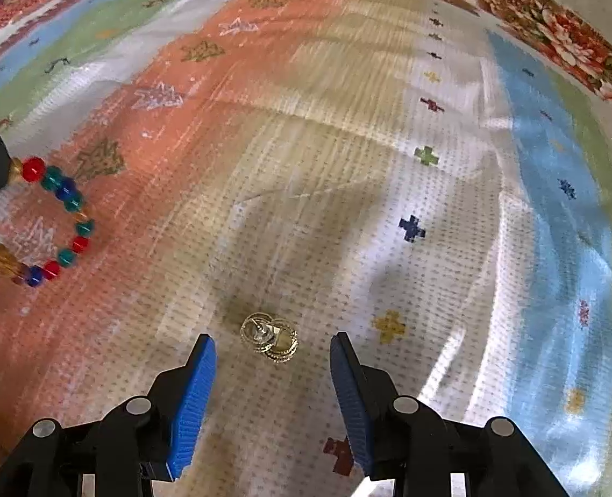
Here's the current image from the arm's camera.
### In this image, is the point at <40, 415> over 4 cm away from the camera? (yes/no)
Yes.

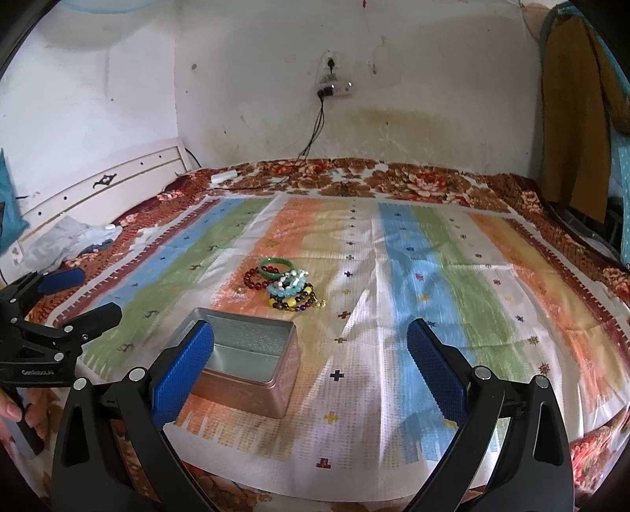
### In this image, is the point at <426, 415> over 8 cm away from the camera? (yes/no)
Yes.

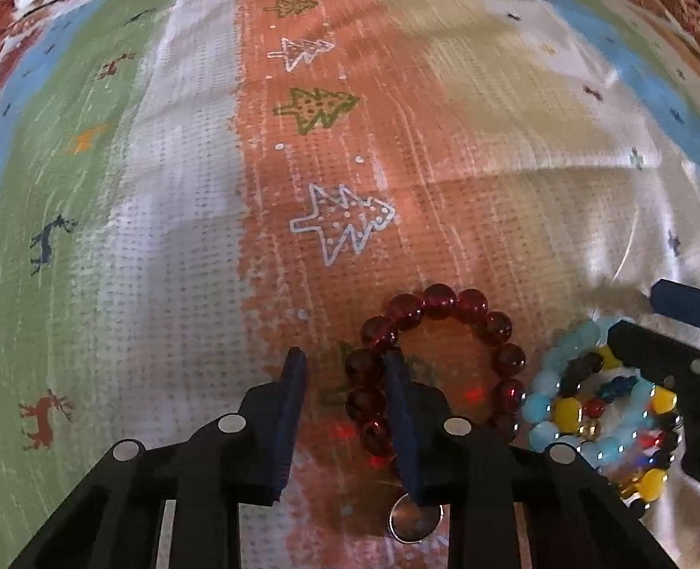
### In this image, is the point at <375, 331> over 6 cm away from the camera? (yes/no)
Yes.

